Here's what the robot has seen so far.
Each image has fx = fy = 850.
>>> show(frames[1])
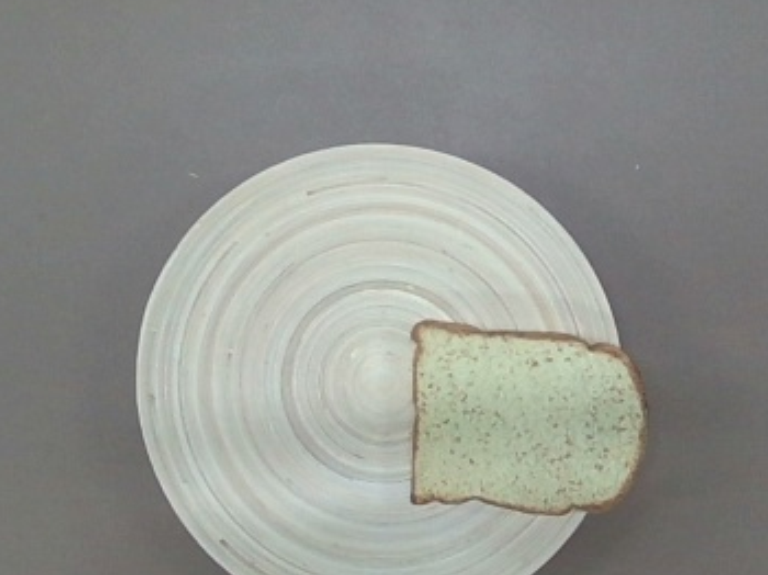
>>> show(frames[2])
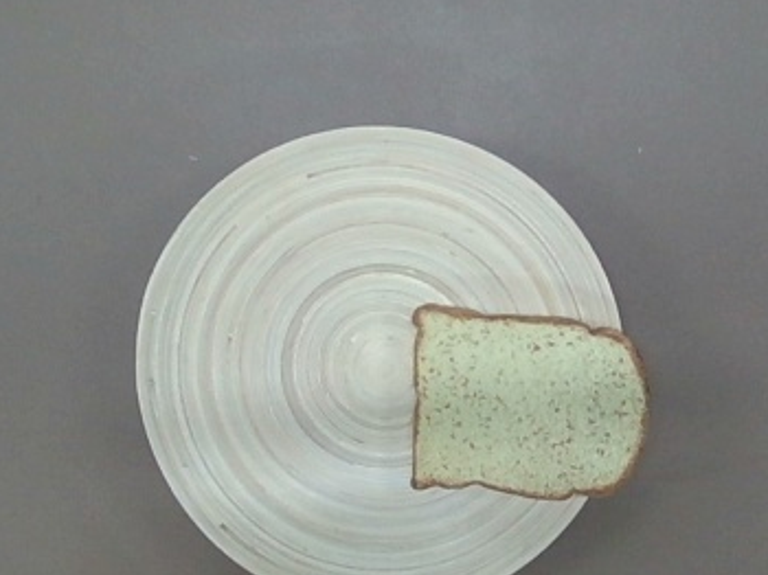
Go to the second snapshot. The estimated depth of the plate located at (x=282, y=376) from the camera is 21.4in.
